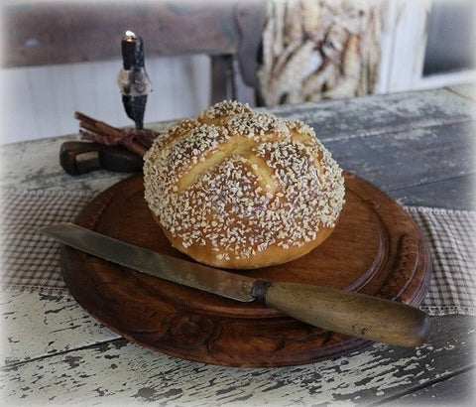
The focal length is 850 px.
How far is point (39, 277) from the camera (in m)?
0.752
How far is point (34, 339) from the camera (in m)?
0.682
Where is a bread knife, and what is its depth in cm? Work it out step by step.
Pixel: (263, 291)
Endpoints: (40, 231), (426, 333)
Apparent size = √((426 − 40)² + (333 − 231)²) = 399 px
Real size ≈ 29.6 cm
Distance = focal length × real size / apparent size = 850 × 29.6 / 399 = 63.1 cm
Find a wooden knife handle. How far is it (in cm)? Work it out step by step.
Pixel: (350, 314)
Endpoints: (265, 292), (427, 332)
Apparent size = √((427 − 265)² + (332 − 292)²) = 167 px
Real size ≈ 12.0 cm
Distance = focal length × real size / apparent size = 850 × 12.0 / 167 = 61.1 cm
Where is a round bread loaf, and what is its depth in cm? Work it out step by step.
Pixel: (243, 187)
Endpoints: (144, 173), (342, 203)
Apparent size = √((342 − 144)² + (203 − 173)²) = 200 px
Real size ≈ 16.4 cm
Distance = focal length × real size / apparent size = 850 × 16.4 / 200 = 69.7 cm
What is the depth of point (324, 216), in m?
0.705
